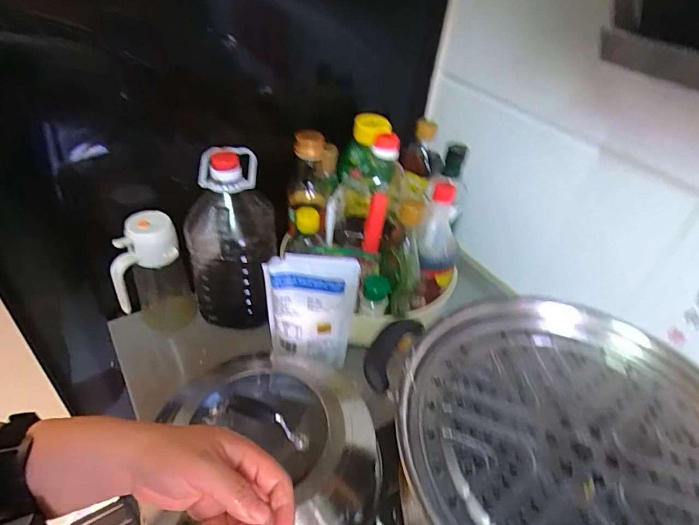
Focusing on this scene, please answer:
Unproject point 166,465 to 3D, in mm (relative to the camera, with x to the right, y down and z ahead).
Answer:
(-127, 140, 301)

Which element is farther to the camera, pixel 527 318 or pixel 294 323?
pixel 294 323

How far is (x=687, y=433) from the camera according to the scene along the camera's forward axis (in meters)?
0.358

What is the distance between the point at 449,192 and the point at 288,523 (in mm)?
415

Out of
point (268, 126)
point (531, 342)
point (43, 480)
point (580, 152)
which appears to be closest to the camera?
point (43, 480)

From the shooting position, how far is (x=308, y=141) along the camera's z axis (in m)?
0.614

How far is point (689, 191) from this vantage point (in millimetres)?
494

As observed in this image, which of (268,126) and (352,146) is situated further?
(268,126)

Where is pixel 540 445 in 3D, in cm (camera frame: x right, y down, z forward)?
(15.0, 14.4, 34.1)

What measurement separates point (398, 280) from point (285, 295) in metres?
0.148

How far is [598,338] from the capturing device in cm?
42.4

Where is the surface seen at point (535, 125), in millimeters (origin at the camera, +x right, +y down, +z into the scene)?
(253, -186, 591)

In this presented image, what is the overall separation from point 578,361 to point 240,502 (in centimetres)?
31.9

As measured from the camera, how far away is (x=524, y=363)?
403 millimetres

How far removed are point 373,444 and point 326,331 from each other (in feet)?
0.497

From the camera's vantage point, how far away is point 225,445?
12.64 inches

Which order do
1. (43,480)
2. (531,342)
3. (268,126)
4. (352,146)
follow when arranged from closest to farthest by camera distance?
1. (43,480)
2. (531,342)
3. (352,146)
4. (268,126)

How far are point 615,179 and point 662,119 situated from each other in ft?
0.267

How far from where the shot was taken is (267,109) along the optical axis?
876 mm

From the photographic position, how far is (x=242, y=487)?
30.4 cm

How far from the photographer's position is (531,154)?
0.598 m

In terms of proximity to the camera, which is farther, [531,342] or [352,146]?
[352,146]

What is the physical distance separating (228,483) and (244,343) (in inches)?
16.04
